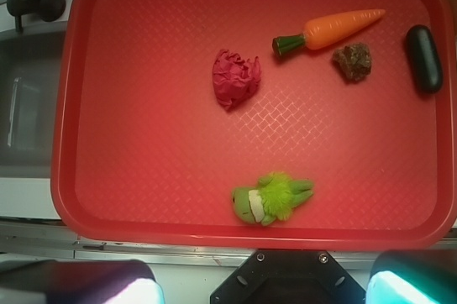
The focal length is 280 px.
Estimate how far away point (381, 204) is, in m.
0.279
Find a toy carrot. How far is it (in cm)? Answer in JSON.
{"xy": [323, 31], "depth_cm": 26.7}
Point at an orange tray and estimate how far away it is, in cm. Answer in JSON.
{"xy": [152, 157], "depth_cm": 28.5}
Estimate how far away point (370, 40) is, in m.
0.290
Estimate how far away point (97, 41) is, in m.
0.295
